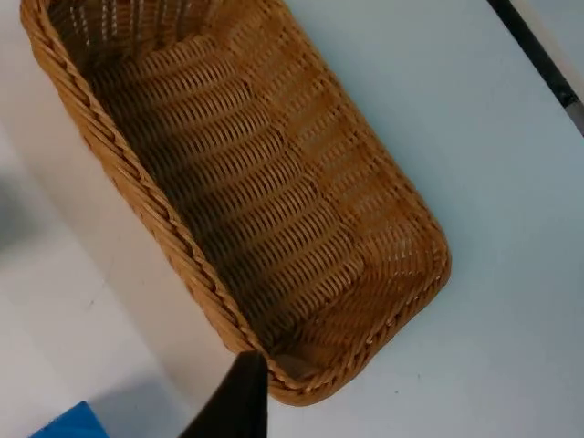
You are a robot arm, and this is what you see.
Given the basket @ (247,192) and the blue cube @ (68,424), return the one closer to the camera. the blue cube
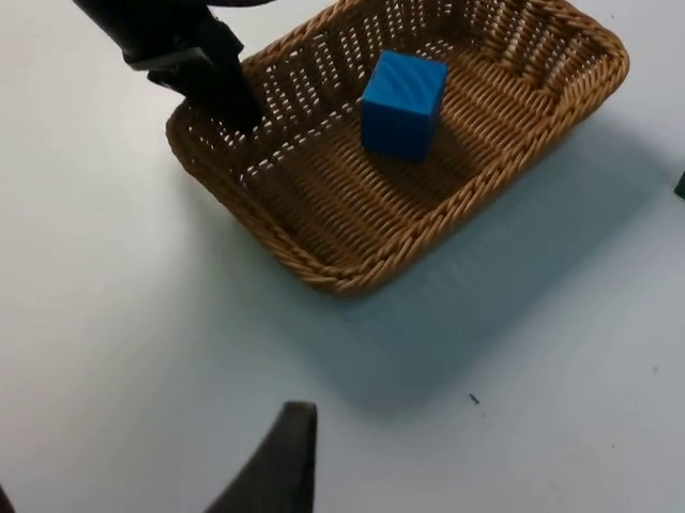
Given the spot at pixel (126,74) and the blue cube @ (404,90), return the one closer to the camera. the blue cube @ (404,90)
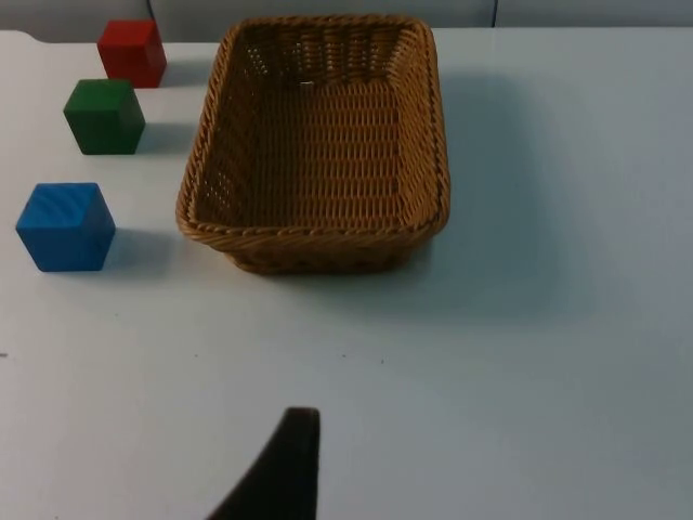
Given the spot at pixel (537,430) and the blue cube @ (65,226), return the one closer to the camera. the spot at pixel (537,430)
